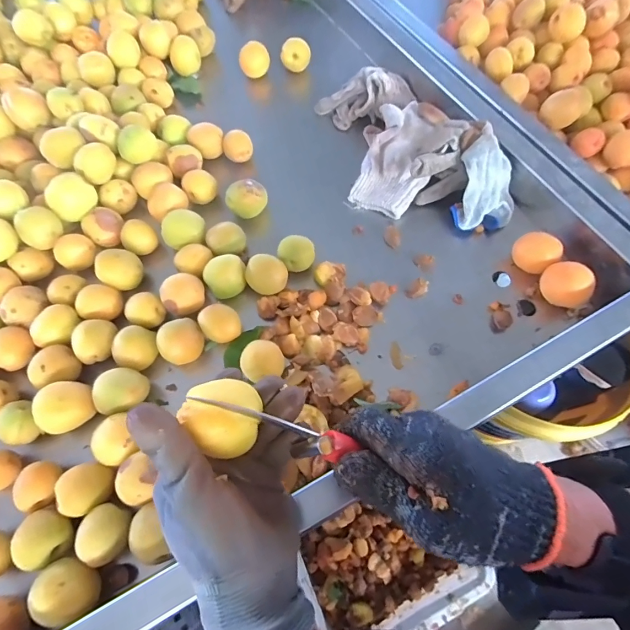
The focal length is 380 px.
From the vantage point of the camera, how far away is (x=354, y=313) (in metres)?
0.39

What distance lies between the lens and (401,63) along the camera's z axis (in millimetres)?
543

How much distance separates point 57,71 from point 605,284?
766 mm

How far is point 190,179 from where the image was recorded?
450 mm

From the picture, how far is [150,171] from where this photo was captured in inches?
18.00

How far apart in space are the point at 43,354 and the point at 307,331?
245 mm

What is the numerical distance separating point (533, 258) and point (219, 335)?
0.34 m

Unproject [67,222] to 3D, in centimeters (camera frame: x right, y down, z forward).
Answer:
(-27.7, -10.4, 42.7)

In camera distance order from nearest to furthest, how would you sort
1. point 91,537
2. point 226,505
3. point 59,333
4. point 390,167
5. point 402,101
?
point 226,505
point 91,537
point 59,333
point 390,167
point 402,101

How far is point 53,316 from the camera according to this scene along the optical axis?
0.38 metres

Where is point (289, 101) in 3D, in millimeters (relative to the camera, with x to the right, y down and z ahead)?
(-40, -330, 592)

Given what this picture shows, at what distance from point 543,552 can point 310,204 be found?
18.48 inches

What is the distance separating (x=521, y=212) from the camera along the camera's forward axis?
466 millimetres

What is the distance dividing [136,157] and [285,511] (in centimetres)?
42.3

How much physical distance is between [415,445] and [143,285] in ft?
1.19

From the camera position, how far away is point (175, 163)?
0.47 m

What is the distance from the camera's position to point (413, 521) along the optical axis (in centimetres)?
19.5

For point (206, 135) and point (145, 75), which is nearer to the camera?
point (206, 135)

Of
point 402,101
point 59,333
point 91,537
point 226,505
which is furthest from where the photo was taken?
point 402,101

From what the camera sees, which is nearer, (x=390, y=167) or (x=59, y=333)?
(x=59, y=333)

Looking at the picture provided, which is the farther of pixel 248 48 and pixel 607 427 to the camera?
pixel 248 48

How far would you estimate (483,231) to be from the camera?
45.1 cm

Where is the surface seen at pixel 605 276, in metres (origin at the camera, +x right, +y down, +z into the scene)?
(0.299, -0.040, 0.398)
